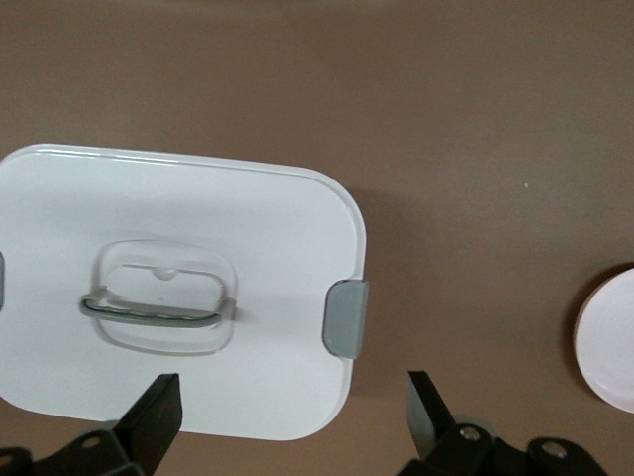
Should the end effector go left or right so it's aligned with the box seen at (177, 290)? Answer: left
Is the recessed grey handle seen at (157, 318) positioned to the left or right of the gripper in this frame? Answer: left
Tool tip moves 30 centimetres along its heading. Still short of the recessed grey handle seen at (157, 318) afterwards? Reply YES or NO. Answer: NO.
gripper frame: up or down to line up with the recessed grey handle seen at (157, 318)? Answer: down
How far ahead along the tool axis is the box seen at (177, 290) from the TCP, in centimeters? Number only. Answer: 16.1
